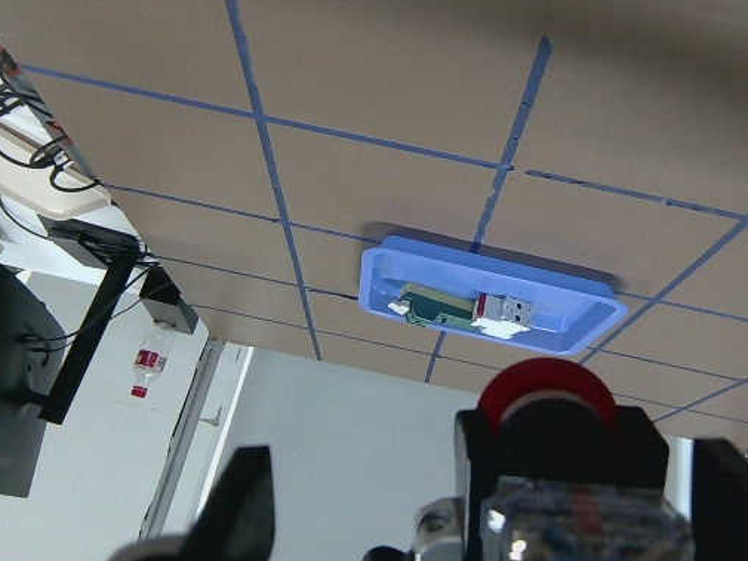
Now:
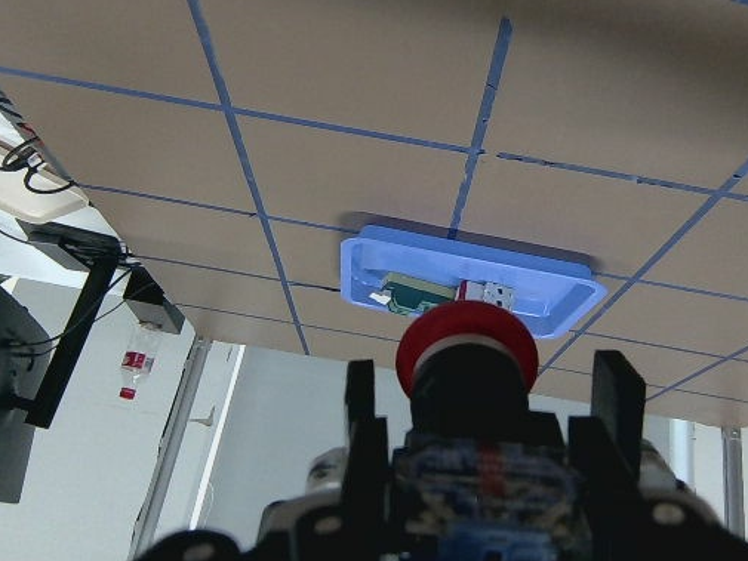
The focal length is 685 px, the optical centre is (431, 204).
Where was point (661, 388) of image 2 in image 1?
[674, 408]
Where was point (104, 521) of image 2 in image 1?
[108, 517]
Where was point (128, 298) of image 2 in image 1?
[144, 297]
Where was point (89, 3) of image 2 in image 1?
[129, 9]
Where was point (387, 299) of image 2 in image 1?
[405, 310]
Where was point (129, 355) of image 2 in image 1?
[142, 354]
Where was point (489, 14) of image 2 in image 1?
[529, 34]
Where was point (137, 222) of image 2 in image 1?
[157, 223]
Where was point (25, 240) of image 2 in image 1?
[45, 236]
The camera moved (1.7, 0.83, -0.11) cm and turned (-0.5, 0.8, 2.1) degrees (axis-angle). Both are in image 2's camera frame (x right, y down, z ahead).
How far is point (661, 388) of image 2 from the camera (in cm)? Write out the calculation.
Match in image 1: (674, 408)
Lens distortion: small
Without the rotation = (674, 408) rotated by (0.5, -0.8, -2.1) degrees = (670, 392)
Disparity in x = 670 - 661 = 9 px, too small to triangulate
Depth ~ 132.5 cm
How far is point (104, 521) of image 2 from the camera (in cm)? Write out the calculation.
Match in image 1: (108, 517)
Lens distortion: small
Without the rotation = (108, 517) rotated by (0.5, -0.8, -2.1) degrees = (109, 524)
Disparity in x = 109 - 104 = 5 px, too small to triangulate
Depth ~ 207.9 cm
